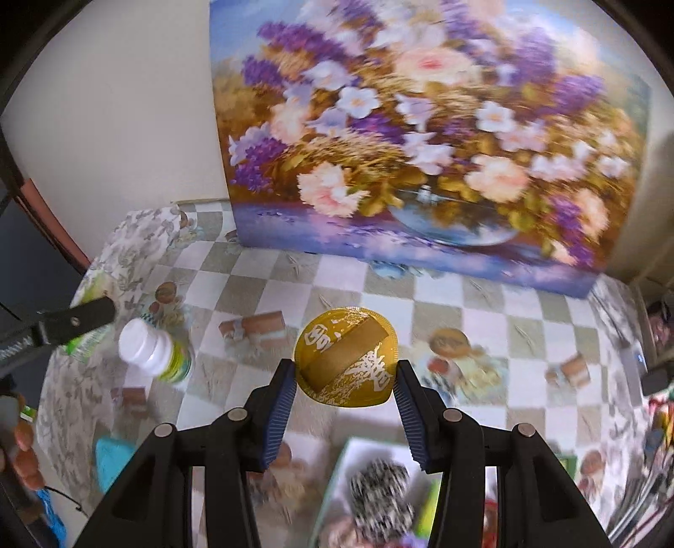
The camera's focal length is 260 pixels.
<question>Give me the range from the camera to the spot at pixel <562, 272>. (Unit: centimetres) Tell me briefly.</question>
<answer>The spot at pixel <562, 272> is at a depth of 27.6cm.</answer>
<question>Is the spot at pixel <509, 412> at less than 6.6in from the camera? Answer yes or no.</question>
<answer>No.</answer>
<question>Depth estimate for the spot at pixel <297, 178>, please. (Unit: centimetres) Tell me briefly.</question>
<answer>The spot at pixel <297, 178> appears at a camera distance of 29.2cm.</answer>
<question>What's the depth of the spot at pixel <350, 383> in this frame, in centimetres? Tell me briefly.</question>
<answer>In this image, the depth of the spot at pixel <350, 383> is roughly 10.8cm.</answer>
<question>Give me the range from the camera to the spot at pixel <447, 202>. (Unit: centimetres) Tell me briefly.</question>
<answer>Looking through the camera, the spot at pixel <447, 202> is about 27.0cm away.</answer>
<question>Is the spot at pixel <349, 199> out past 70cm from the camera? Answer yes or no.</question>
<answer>No.</answer>
